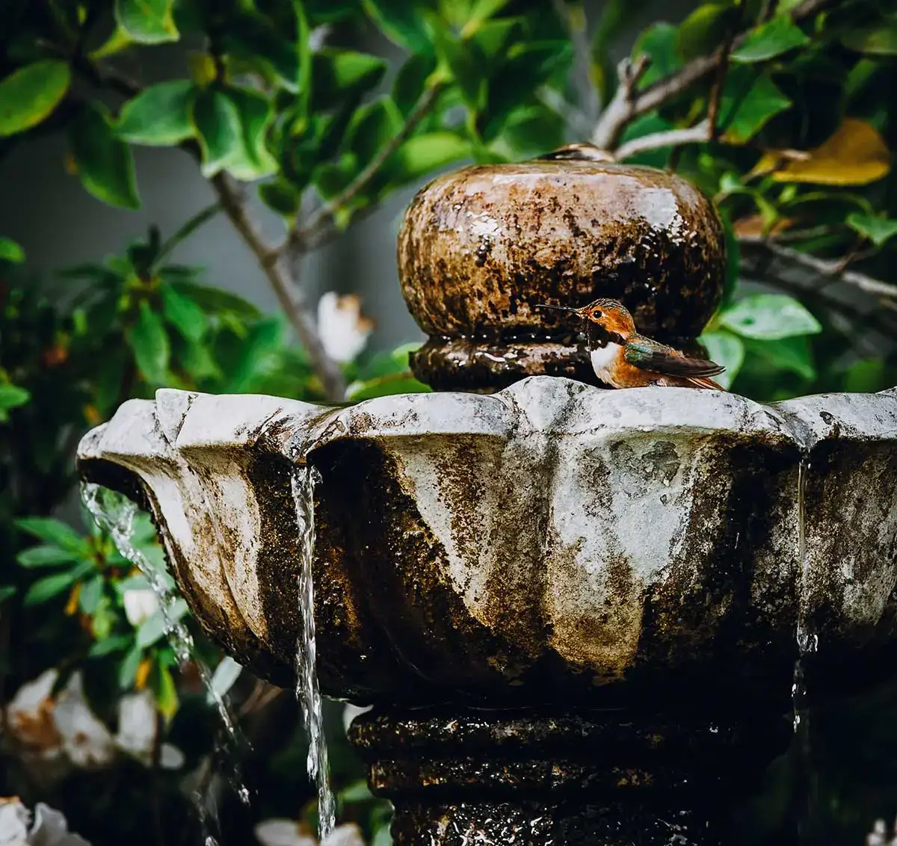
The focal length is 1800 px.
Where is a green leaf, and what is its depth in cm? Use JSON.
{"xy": [103, 159], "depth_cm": 99.7}
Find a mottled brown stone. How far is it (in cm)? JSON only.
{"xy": [552, 264], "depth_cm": 74.9}
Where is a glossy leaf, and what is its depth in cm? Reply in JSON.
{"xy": [834, 159], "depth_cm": 95.2}
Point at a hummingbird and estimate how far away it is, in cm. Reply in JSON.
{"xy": [637, 353], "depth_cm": 71.8}
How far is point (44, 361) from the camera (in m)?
1.140
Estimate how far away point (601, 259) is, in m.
0.748
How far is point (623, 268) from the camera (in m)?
0.750
